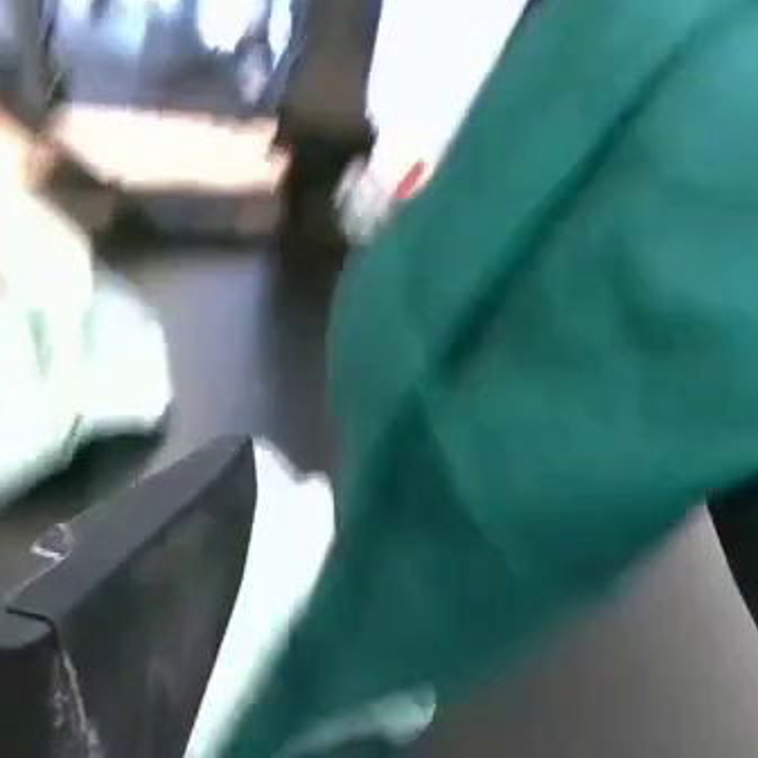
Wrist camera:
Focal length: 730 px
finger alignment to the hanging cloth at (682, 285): Right 2.3 centimetres, up 2.9 centimetres.
